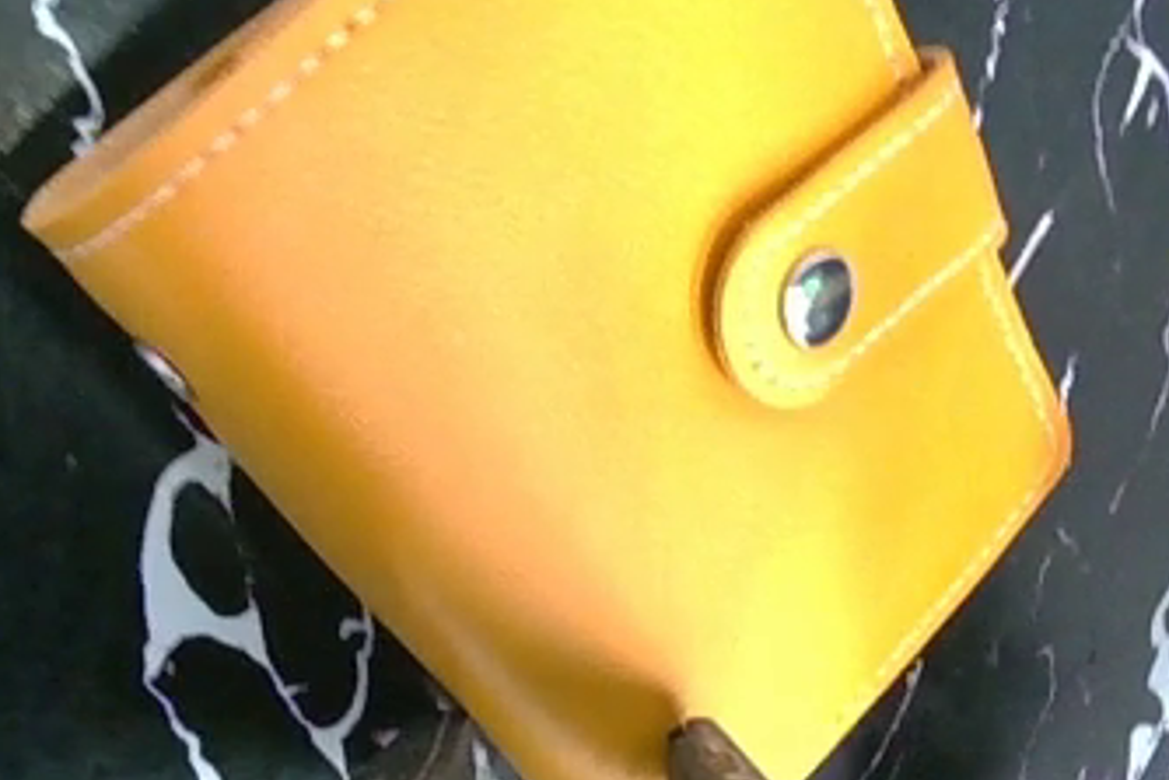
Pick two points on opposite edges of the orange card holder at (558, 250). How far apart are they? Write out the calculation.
Actual span ~ 8.1 cm
Edges: (329, 560), (937, 54)
Span in pixels = sqrt((937 - 329)**2 + (560 - 54)**2) = 791 px
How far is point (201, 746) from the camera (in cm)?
13.6
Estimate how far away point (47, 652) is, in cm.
12.5
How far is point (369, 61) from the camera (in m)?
0.106
